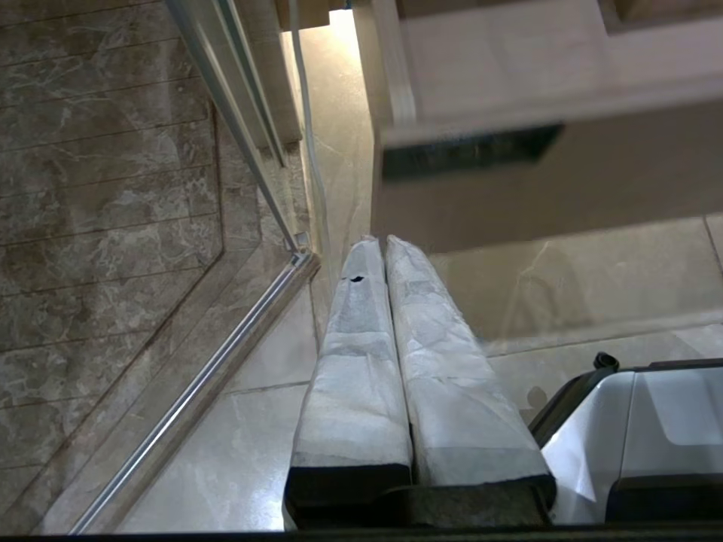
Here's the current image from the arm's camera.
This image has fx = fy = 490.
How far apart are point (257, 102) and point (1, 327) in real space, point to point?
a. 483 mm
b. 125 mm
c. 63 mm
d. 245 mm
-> a
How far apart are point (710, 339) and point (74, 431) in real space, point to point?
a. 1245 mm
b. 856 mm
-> b
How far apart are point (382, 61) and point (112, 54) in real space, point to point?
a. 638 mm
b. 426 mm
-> a
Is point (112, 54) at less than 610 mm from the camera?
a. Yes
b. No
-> b
